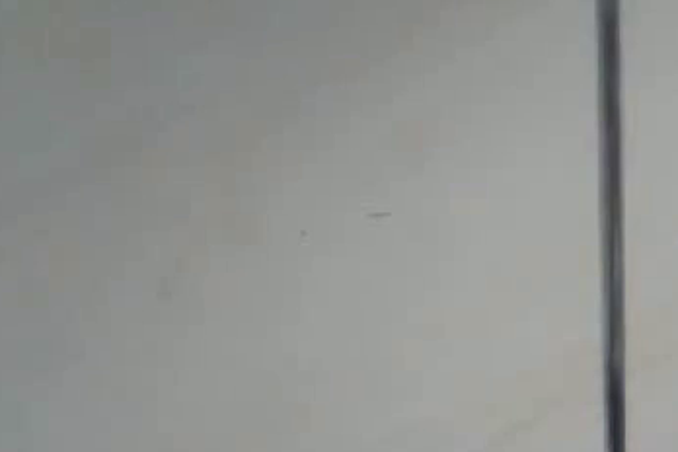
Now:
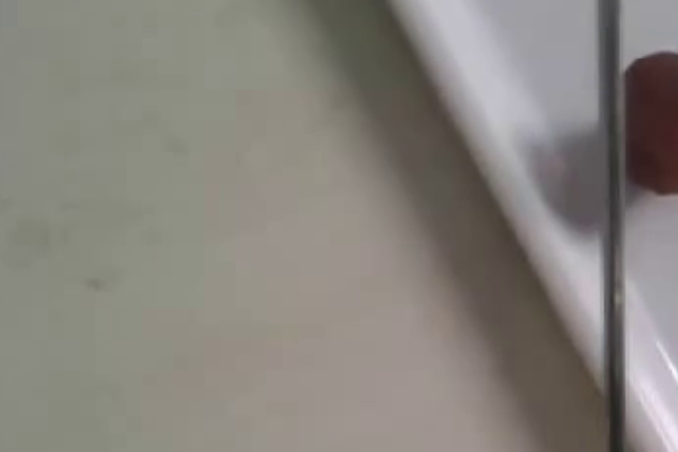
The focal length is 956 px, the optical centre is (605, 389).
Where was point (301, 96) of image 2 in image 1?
out of view
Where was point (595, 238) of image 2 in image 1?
out of view
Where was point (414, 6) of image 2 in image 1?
out of view
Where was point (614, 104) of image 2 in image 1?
out of view
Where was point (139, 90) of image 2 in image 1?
out of view
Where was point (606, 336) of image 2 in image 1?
out of view
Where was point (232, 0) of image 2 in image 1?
out of view
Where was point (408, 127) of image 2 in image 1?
out of view
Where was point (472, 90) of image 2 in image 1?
out of view
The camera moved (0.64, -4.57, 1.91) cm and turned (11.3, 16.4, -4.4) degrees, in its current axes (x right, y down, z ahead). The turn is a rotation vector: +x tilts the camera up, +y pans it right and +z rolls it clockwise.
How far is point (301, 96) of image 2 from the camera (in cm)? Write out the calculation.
In image 1: out of view, so can't triangulate
Estimated depth ~ 19.8 cm
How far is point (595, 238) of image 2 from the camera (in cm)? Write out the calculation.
In image 1: out of view, so can't triangulate
Estimated depth ~ 19.8 cm
